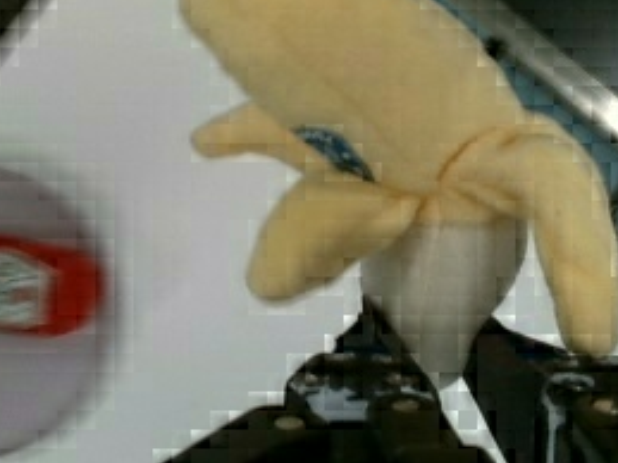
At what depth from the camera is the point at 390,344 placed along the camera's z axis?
0.144m

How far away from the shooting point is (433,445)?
0.098 metres

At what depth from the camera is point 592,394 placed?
0.124 metres

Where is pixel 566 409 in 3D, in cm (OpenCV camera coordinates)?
(4.3, 3.0, 12.6)

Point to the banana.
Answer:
(404,137)

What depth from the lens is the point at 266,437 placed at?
0.345 feet

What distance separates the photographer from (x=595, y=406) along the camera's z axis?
0.396 feet

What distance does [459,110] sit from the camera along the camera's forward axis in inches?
6.13

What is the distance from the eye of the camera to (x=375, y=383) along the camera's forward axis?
0.411 ft

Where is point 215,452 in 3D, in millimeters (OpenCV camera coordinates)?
(-13, 30, 101)

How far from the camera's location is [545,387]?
133 millimetres
